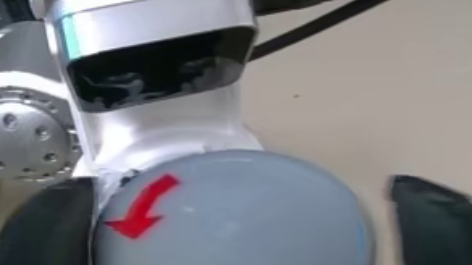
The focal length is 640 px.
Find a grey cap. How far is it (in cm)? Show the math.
Position in the image: (236, 252)
Edge pixels: (96, 262), (372, 262)
Apparent size = 372 - 96 = 276 px
Real size: about 4.8 cm
Distance = focal length * real size / apparent size = 640 * 4.8 / 276 = 11.1 cm
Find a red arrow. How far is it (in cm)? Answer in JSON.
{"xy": [139, 220], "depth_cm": 12.0}
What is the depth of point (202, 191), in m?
0.125
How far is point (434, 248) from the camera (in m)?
0.102
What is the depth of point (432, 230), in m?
0.103
